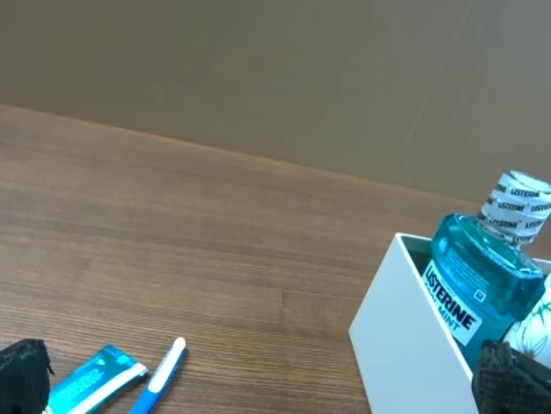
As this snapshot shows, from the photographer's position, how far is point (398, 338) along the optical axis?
0.921 feet

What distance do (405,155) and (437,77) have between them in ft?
0.369

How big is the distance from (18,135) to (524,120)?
0.649 metres

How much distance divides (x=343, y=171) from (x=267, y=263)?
266mm

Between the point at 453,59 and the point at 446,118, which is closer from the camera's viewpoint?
the point at 453,59

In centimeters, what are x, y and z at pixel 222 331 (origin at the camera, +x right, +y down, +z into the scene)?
(-4.0, 9.3, 33.1)

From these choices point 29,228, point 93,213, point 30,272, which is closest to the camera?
point 30,272

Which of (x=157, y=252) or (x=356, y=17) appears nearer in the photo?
(x=157, y=252)

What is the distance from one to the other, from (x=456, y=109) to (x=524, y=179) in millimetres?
378

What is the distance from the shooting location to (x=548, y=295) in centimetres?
32.2

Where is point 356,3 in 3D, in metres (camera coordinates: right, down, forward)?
(0.095, -0.240, 0.522)

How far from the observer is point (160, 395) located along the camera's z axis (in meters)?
0.264

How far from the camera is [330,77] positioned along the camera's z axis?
22.32 inches

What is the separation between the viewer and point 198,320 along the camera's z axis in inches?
13.11

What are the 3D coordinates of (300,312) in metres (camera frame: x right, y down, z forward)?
(0.021, 0.088, 0.372)

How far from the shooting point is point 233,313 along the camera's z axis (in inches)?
13.77

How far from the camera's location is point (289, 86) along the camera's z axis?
0.570m

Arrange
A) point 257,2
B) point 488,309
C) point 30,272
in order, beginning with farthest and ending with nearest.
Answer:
1. point 257,2
2. point 30,272
3. point 488,309

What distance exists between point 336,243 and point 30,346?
407 mm

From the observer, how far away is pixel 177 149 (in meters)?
0.573

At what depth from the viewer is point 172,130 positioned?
0.593 metres

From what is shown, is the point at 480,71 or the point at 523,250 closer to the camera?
the point at 523,250

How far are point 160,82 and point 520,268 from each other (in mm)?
461
